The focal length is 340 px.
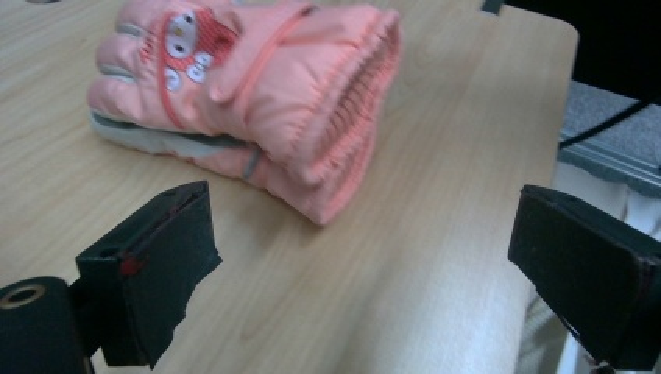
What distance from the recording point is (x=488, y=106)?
0.924 feet

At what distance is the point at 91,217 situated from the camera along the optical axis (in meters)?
0.207

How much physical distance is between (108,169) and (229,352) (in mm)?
152

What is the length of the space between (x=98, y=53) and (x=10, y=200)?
0.355ft

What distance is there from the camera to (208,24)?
7.27 inches

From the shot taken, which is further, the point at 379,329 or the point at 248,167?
the point at 248,167

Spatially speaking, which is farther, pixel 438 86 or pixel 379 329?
pixel 438 86

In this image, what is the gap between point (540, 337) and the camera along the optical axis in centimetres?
18.1

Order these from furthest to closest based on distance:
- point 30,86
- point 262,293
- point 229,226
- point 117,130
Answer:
point 30,86 → point 117,130 → point 229,226 → point 262,293

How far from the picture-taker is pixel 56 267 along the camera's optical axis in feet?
0.618

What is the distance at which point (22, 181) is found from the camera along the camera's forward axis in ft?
0.724

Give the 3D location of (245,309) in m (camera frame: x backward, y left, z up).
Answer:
(-0.179, 0.045, -0.065)

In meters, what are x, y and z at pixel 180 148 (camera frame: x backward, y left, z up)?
(-0.226, 0.101, 0.026)

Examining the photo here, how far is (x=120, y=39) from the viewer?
20.4 cm

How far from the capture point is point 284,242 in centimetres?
20.3

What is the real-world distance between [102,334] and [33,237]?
0.191 m

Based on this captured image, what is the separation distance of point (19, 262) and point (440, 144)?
27.6 centimetres

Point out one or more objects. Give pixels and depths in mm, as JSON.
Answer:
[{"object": "glove", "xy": [248, 94], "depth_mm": 161}]
